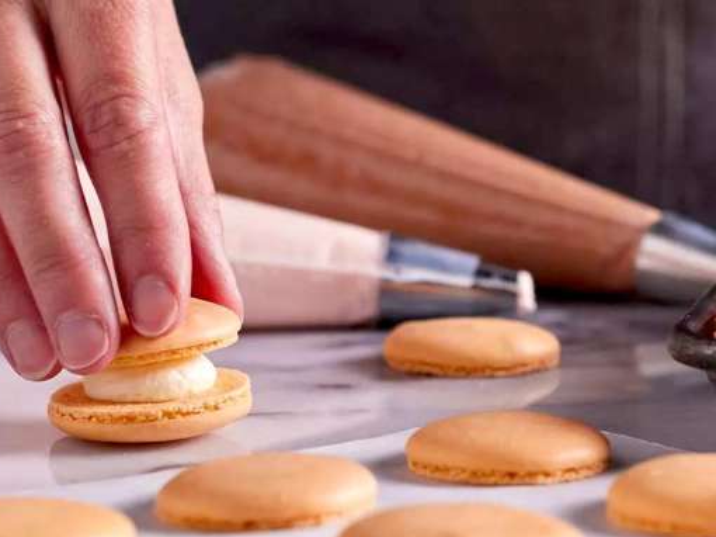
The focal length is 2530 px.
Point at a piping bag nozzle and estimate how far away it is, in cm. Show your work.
Position in the image: (449, 283)
Endpoints: (383, 276), (535, 294)
Size in the image = sqrt((535 - 383)^2 + (294 - 276)^2) = 153 px
Actual size: about 4.2 cm
Distance = focal length * actual size / size in the image = 2530 * 4.2 / 153 = 69.5 cm
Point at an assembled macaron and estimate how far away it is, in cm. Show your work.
Position in the image: (159, 385)
Endpoints: (56, 426), (236, 339)
Size in the image = sqrt((236 - 56)^2 + (426 - 339)^2) = 200 px
Actual size: about 4.4 cm
Distance = focal length * actual size / size in the image = 2530 * 4.4 / 200 = 55.7 cm
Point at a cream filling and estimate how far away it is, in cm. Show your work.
Position in the image: (152, 381)
Endpoints: (84, 388), (215, 374)
Size in the image = sqrt((215 - 84)^2 + (388 - 374)^2) = 132 px
Actual size: about 2.9 cm
Distance = focal length * actual size / size in the image = 2530 * 2.9 / 132 = 55.6 cm
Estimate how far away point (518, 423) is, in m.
0.54
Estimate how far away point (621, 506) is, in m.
0.49
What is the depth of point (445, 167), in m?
0.75
